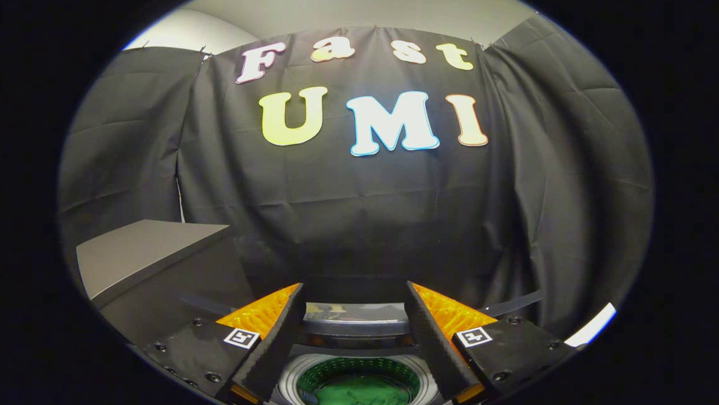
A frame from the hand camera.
Camera-to-point at (384, 190) range? [m]

0.789

How far into the scene is the point at (406, 88), counting from the camera? [m]

0.746

For this image, determine the depth of the point at (443, 282). [m]

0.838

